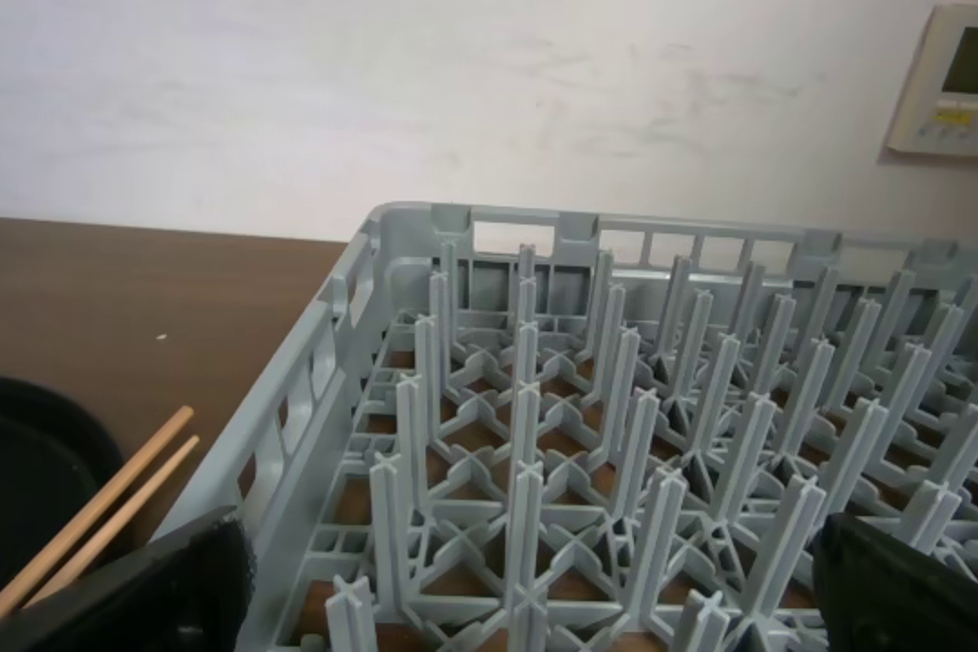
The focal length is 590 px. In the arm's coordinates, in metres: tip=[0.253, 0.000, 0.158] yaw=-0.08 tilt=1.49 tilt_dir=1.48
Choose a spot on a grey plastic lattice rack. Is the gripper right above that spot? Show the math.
Grey plastic lattice rack: pixel (558, 431)
Where the gripper would land: below the picture
Gap right in the picture ≈ 0.026 m
Gap up in the picture ≈ 0.223 m
Picture right, in the arm's axes = (cos(yaw), sin(yaw)) = (cos(-0.08), sin(-0.08)) = (0.997, -0.080)
Picture up, in the arm's axes = (-sin(yaw), cos(yaw)) = (0.080, 0.997)
Move = gap right * picture right + gap up * picture up = 0.026 * (0.997, -0.080) + 0.223 * (0.080, 0.997) = (0.044, 0.220) m
Goal = tip + move = (0.253, 0.000) + (0.044, 0.220) = (0.297, 0.220) m
Distance to move = sqrt(0.044^2 + 0.220^2) = 0.224 m
Lined up (within 0.02 m)? 0.224 >= 0.02, so no
